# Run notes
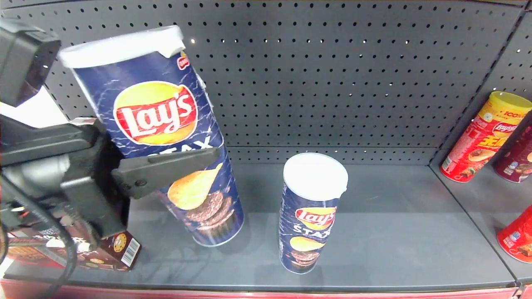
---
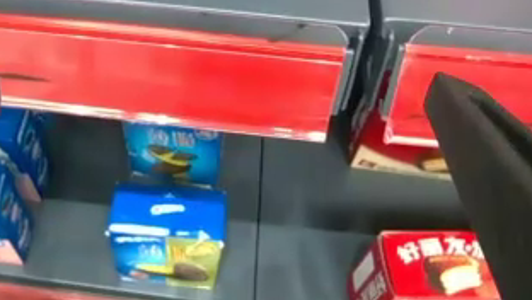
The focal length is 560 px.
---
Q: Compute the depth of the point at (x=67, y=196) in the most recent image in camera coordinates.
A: about 52.6 centimeters
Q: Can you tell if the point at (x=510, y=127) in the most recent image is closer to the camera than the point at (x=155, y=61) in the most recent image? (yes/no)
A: yes
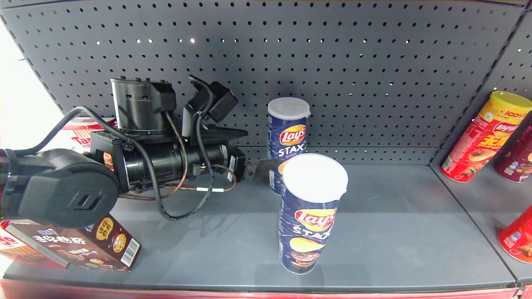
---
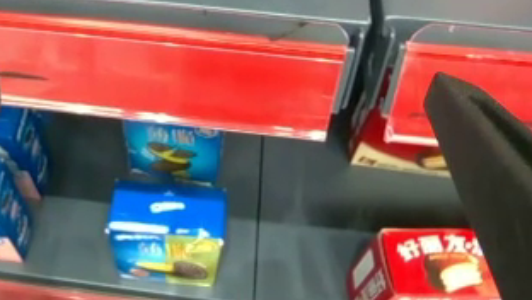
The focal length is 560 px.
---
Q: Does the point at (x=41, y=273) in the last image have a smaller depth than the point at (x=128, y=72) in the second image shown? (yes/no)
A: no
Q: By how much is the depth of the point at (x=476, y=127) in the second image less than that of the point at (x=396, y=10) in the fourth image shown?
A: 9.7 centimeters
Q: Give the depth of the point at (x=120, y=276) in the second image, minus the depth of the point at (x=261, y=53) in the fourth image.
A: 29.9 centimeters
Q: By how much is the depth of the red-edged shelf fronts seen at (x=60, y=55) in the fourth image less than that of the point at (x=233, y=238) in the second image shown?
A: 35.7 centimeters
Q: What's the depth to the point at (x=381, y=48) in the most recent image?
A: about 21.0 centimeters
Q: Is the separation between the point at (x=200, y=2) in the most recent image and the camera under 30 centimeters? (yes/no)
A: yes
